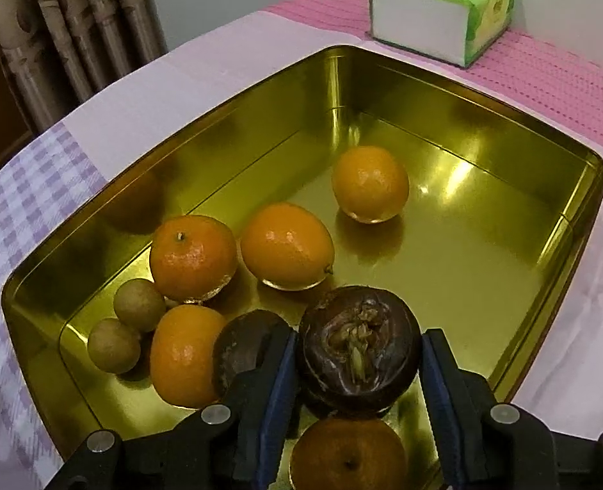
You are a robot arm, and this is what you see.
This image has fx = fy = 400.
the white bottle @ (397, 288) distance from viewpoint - not visible
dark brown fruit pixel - (360, 349)
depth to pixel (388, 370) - 10.4 cm
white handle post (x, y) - not found
